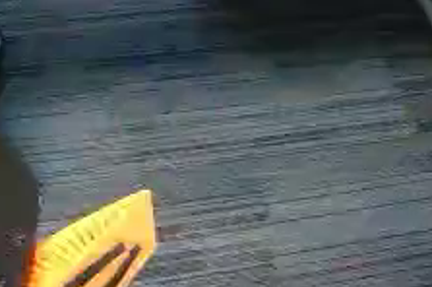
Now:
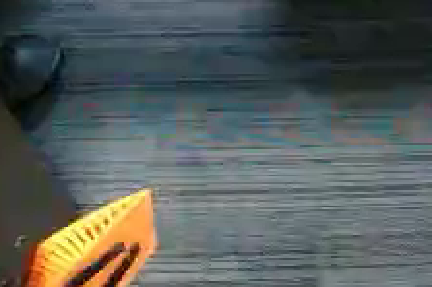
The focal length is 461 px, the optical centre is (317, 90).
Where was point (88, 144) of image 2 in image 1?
[39, 120]
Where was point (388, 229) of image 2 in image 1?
[330, 165]
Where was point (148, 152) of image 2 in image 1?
[99, 123]
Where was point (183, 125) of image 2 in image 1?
[131, 95]
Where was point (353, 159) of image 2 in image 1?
[295, 110]
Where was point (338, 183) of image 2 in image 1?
[282, 131]
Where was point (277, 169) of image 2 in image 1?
[226, 125]
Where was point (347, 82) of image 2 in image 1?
[286, 45]
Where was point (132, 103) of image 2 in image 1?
[80, 80]
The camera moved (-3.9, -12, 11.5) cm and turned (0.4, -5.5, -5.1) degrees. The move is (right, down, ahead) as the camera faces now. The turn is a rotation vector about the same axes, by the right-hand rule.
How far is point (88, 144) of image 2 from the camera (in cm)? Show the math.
In image 1: (39, 120)
Lens distortion: small
With the camera's turn undone = (39, 120) rotated by (-0.4, 5.5, 5.1) degrees = (95, 100)
Shift in y = 100 - 144 = -44 px
Pixels from centre = 100 - 90 = 10 px
Depth = (focal length × move down - pixels from centre × move ahead) / shift = (461 × (-12) - 10 × 11.5) / (-44) = (-5532 - 115) / (-44) = -5647 / (-44) = 128.3 cm
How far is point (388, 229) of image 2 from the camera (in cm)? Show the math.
In image 1: (330, 165)
Lens distortion: small
With the camera's turn undone = (330, 165) rotated by (-0.4, 5.5, 5.1) degrees = (368, 172)
Shift in y = 172 - 229 = -57 px
Pixels from centre = 172 - 90 = 82 px
Depth = (focal length × move down - pixels from centre × move ahead) / shift = (461 × (-12) - 82 × 11.5) / (-57) = (-5532 - 943) / (-57) = -6475 / (-57) = 113.6 cm
